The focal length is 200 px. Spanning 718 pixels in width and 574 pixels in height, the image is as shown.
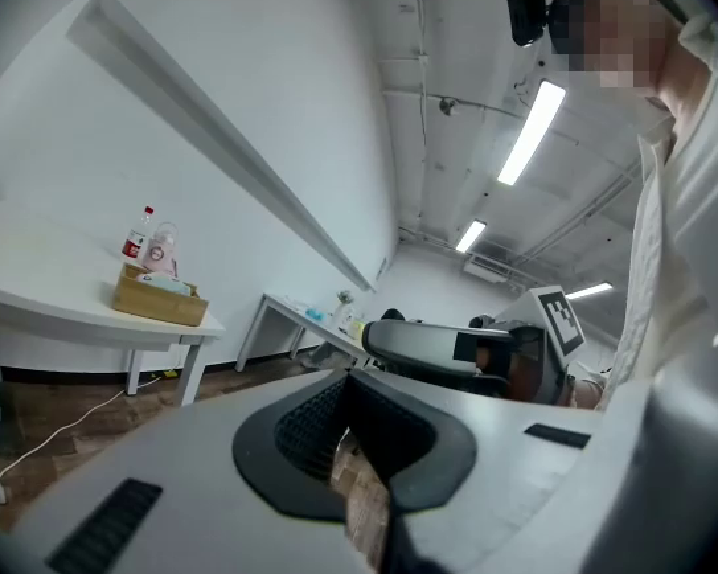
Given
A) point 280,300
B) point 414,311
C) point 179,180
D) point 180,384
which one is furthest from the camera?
point 414,311

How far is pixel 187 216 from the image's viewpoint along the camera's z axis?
2.471ft

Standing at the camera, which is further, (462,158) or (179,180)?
(462,158)

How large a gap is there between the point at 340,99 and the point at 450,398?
1772mm

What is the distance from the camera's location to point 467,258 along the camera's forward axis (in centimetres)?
469.9

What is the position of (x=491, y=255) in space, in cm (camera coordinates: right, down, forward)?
(316.6, -70.8, 428.8)

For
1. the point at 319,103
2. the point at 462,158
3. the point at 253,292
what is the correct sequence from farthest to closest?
the point at 462,158
the point at 253,292
the point at 319,103

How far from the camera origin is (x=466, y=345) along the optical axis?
0.116 m

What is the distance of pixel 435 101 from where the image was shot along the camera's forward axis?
1.638 m

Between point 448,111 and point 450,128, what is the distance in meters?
0.798

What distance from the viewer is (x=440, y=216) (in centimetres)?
379.2

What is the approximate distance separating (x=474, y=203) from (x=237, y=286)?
367.1 cm

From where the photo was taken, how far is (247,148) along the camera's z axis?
0.798 m

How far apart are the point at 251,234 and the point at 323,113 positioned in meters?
0.966

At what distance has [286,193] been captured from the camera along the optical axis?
1237mm

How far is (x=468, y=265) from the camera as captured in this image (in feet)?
14.851

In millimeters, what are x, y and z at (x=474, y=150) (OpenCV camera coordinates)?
(1530, -1761, 2088)

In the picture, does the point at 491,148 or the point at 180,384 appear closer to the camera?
the point at 180,384

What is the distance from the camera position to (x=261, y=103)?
670mm

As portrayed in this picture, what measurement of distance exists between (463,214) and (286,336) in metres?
3.681

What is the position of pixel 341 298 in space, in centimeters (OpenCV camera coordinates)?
(-12.8, 8.5, 148.9)

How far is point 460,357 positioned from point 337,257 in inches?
100.74
